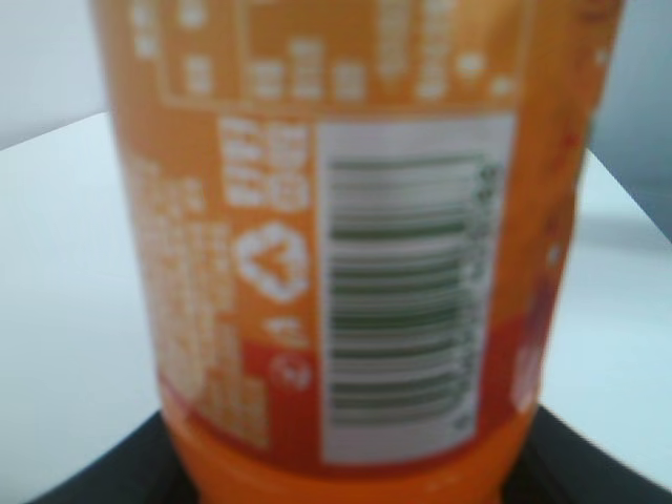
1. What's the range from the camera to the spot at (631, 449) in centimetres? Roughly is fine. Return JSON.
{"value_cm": 19}
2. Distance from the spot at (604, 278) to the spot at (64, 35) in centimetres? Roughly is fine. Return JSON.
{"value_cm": 55}
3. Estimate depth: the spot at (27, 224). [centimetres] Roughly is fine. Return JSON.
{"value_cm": 33}
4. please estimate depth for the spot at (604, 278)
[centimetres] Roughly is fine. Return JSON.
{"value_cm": 29}
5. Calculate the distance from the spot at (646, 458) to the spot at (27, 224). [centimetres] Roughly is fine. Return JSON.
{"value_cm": 35}
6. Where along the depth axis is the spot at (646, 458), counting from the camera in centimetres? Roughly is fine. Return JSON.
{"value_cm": 19}
